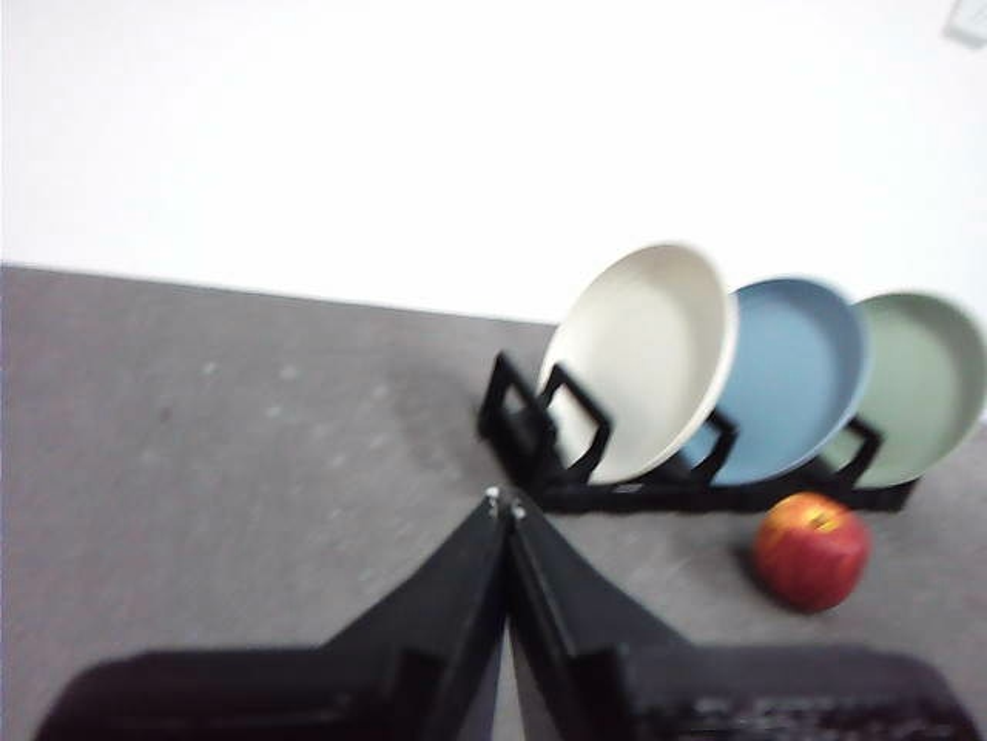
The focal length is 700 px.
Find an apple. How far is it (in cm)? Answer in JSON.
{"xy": [813, 544], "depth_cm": 47.1}
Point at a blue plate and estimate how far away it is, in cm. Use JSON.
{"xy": [799, 369], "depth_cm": 59.7}
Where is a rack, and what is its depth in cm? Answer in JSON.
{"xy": [522, 436], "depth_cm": 53.8}
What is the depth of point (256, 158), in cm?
70.5
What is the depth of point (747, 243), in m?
0.940
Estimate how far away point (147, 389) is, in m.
0.541
